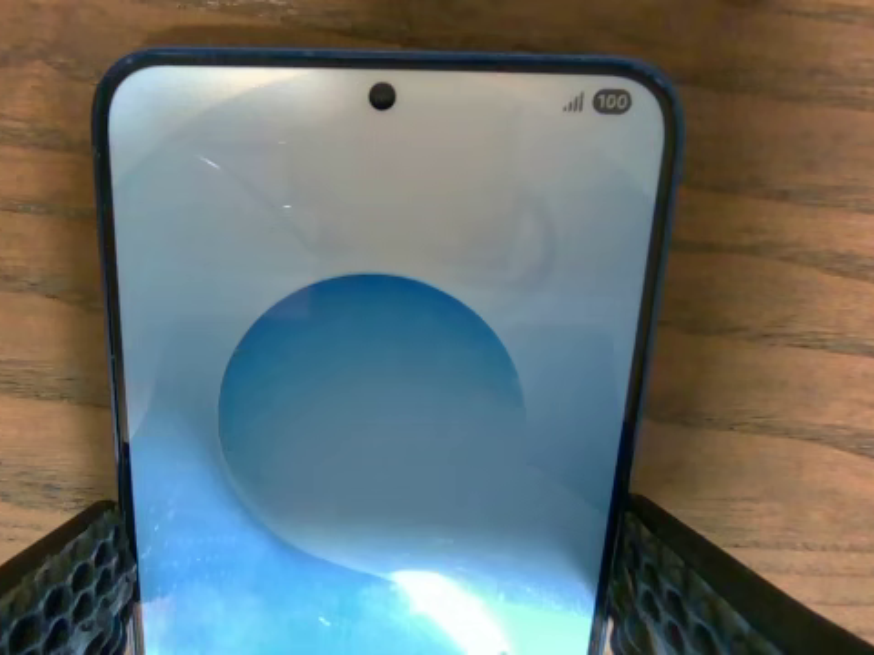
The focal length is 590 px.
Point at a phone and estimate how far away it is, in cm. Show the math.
Position in the image: (385, 210)
Opposite edges: (110, 352), (647, 352)
Size in the image = 647 - 110 = 537 px
Physical size: about 7.2 cm
Depth = focal length * physical size / size in the image = 590 * 7.2 / 537 = 7.9 cm
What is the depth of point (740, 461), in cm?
9.2
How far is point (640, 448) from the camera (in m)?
0.092
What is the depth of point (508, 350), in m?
0.078
